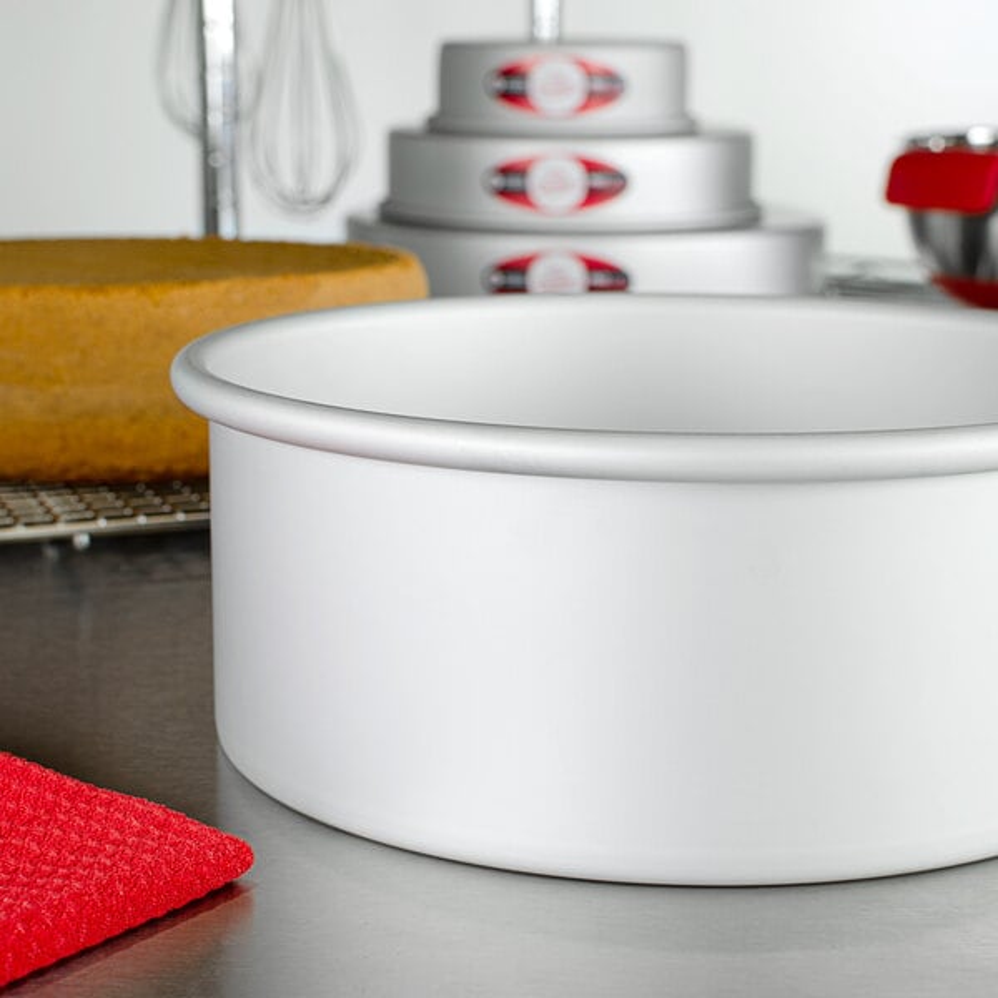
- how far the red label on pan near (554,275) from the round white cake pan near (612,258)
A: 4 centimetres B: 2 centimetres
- A
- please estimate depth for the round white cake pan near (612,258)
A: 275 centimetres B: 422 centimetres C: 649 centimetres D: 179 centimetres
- D
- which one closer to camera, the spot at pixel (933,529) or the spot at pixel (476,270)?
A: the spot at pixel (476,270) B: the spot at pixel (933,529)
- B
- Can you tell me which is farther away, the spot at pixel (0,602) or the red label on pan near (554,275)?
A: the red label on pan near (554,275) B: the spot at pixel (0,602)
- A
